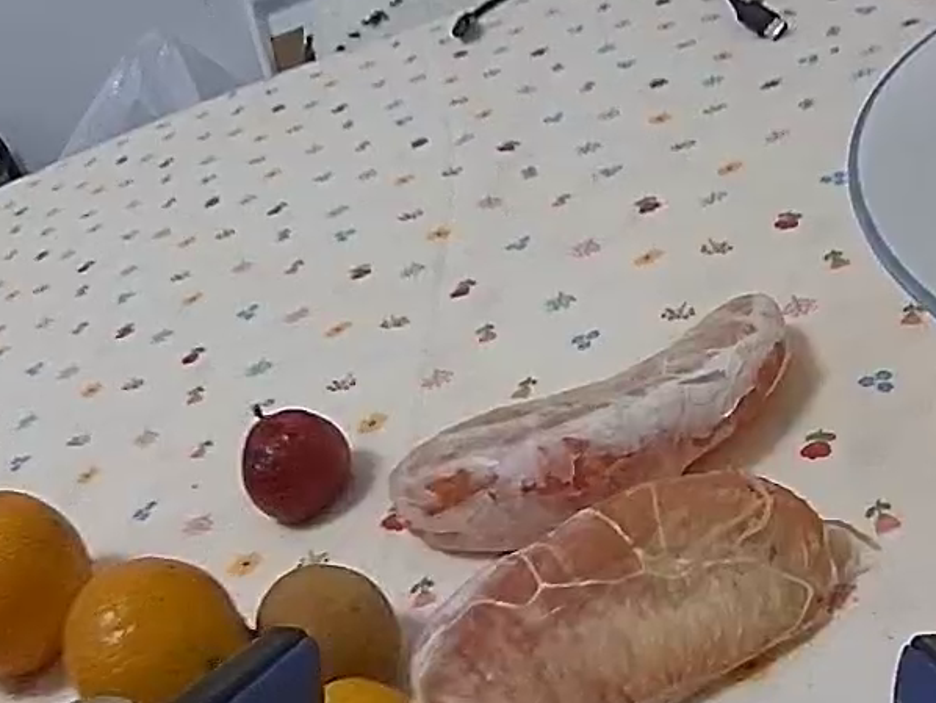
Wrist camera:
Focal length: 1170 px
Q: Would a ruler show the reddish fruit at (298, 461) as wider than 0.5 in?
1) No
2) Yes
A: 2
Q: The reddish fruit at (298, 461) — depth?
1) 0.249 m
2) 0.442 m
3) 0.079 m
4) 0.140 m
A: 1
